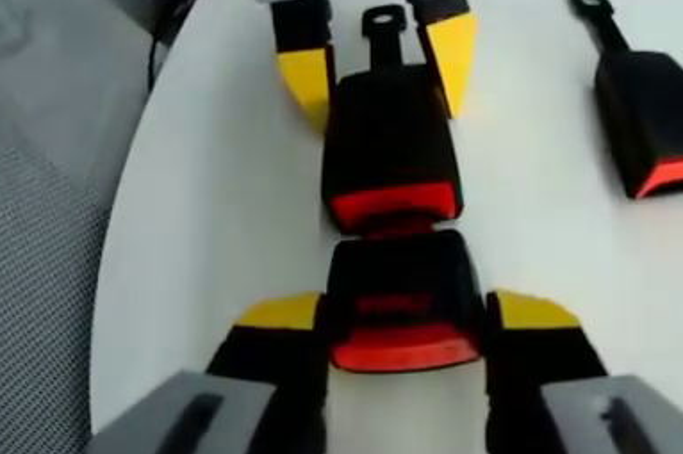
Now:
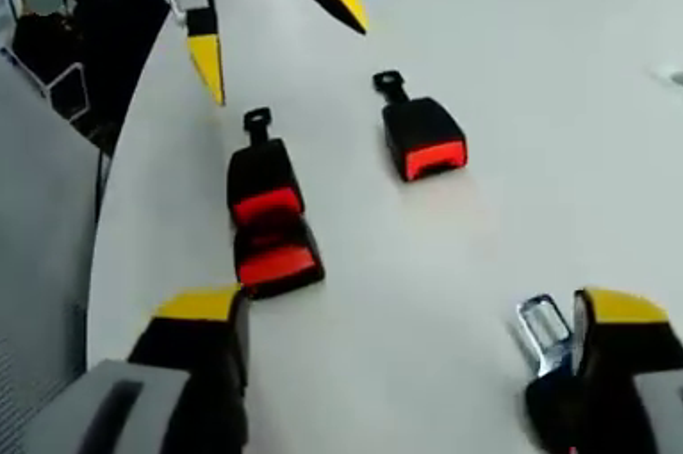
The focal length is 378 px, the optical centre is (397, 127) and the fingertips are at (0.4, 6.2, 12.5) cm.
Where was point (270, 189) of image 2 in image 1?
[401, 187]
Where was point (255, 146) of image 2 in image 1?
[379, 72]
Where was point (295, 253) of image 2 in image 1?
[444, 342]
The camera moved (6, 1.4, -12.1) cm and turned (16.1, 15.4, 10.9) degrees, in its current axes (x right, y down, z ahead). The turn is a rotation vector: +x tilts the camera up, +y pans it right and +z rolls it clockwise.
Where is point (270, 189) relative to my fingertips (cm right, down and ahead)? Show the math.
Match in image 1: (401, 187)
Lens distortion: small
With the camera's turn undone = (401, 187) rotated by (-16.1, -15.4, -10.9) degrees = (317, 316)
Shift in y = 316 − 189 = 127 px
Pixels from centre = 316 − 127 = 189 px
Depth = (focal length × move down − pixels from centre × move ahead) ÷ shift = (378 × 1.4 − 189 × (-12.1)) ÷ 127 = (529.2 − (-2286.9)) ÷ 127 = 2816.1 ÷ 127 = 22.2 cm
Right of the camera ≈ -7.9 cm
Down from the camera ≈ 3.8 cm
Offset = (right, down, depth) − fingertips = (-7.9, 3.8, 22.2) − (0.4, 6.2, 12.5) = (-8.3, -2.4, 9.7) cm
Between the fingers? no
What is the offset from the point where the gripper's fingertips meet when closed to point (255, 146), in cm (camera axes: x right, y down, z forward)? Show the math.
Match in image 1: (379, 72)
Lens distortion: small
With the camera's turn undone = (379, 72) rotated by (-16.1, -15.4, -10.9) degrees = (273, 194)
Shift in y = 194 − 146 = 48 px
Pixels from centre = 194 − 127 = 67 px
Depth = (focal length × move down − pixels from centre × move ahead) ÷ shift = (378 × 1.4 − 67 × (-12.1)) ÷ 48 = (529.2 − (-810.7)) ÷ 48 = 1339.9 ÷ 48 = 27.9 cm
Right of the camera ≈ -11.0 cm
Down from the camera ≈ 1.5 cm
Offset = (right, down, depth) − fingertips = (-11.0, 1.5, 27.9) − (0.4, 6.2, 12.5) = (-11.4, -4.7, 15.4) cm
Between the fingers? no
